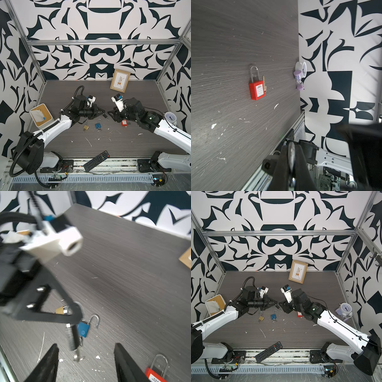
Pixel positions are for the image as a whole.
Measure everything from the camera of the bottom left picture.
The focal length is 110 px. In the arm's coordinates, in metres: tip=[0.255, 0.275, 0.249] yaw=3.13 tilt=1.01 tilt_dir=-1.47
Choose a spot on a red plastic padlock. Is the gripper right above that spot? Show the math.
Red plastic padlock: pixel (153, 373)
Spot straight below the gripper: (100, 353)
Gap right in the picture ≈ 0.119 m
Gap up in the picture ≈ -0.038 m
Picture right, in the arm's axes = (cos(yaw), sin(yaw)) = (cos(3.13), sin(3.13)) = (-1.000, 0.012)
Picture up, in the arm's axes = (-sin(yaw), cos(yaw)) = (-0.012, -1.000)
Move = gap right · picture right + gap up · picture up = 0.119 · (-1.000, 0.012) + (-0.038) · (-0.012, -1.000) = (-0.119, 0.039) m
Goal = tip + move = (0.255, 0.275) + (-0.119, 0.039) = (0.136, 0.314) m
Length of the move = √((-0.119)² + 0.039²) = 0.125 m
Lined up (within 0.02 m)? 0.125 ≥ 0.02, so no
